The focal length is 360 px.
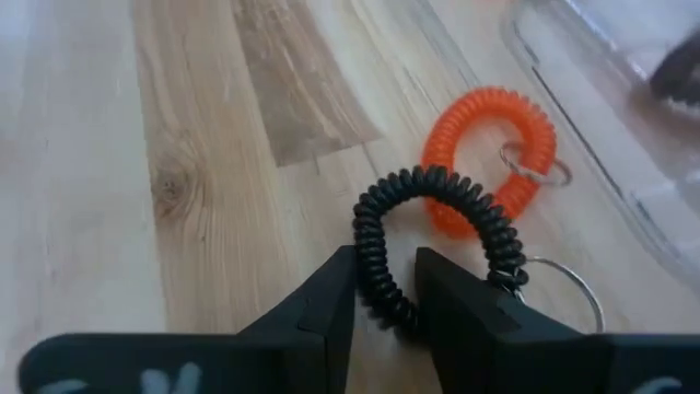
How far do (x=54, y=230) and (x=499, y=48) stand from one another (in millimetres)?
148

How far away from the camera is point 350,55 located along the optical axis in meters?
0.120

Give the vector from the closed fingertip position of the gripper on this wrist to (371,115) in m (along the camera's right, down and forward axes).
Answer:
(-0.004, -0.045, 0.002)

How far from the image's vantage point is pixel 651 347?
0.115 ft

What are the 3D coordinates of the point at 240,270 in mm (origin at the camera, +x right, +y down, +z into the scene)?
(-29, 19, 93)

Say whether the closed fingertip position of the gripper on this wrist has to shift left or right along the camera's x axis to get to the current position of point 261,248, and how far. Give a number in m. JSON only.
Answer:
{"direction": "left", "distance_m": 0.035}

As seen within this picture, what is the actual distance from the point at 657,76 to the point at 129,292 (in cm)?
17.4

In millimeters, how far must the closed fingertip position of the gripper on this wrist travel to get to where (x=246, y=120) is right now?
61

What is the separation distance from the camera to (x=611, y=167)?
0.105 metres

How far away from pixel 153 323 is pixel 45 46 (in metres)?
0.106

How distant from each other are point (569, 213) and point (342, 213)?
6.3cm

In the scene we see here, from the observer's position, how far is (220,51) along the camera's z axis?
0.121 metres

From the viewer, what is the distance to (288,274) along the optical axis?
9.3 cm

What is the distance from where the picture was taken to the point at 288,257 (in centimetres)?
9.5

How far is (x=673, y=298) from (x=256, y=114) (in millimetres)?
126

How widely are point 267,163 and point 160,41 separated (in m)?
0.063

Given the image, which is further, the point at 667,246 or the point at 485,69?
the point at 485,69

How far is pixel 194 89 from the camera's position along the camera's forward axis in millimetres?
115

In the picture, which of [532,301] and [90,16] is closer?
[532,301]

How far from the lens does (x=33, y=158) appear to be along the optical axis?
105 millimetres

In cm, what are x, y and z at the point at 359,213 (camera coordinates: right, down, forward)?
(0.2, 0.4, 9.3)

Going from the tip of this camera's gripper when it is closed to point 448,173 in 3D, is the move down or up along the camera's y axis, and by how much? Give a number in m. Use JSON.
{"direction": "up", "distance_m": 0.026}

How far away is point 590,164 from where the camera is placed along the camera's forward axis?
105 millimetres

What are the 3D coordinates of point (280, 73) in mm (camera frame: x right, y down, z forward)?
(-23, -41, 117)

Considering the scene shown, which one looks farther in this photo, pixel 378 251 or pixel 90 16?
pixel 90 16
